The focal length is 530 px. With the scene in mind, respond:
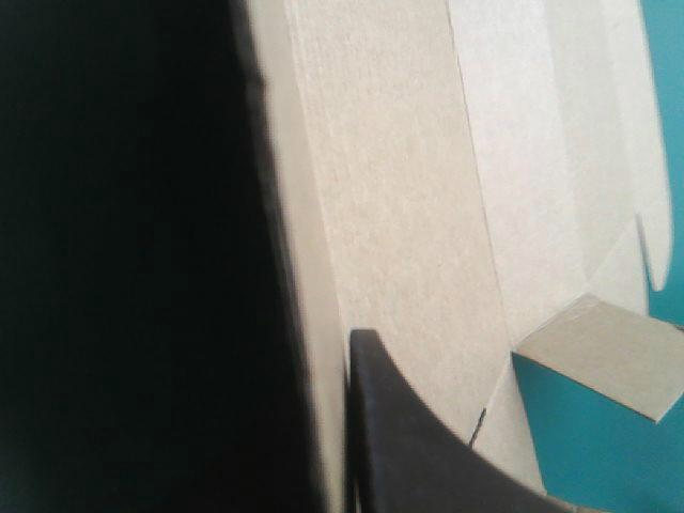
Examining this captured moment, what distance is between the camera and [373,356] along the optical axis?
4.01 inches

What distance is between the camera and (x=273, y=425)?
0.081 m

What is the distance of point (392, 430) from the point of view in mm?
77

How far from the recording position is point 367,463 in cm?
7.1

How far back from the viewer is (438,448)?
0.072 metres

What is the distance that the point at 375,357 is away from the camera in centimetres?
10.1

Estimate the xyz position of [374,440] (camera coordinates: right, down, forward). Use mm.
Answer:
(5, 30, 75)

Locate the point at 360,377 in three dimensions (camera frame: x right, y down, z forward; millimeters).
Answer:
(4, 26, 94)

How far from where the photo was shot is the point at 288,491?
63mm

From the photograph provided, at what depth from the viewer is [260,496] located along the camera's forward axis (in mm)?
62

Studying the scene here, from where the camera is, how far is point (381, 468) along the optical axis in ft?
0.221
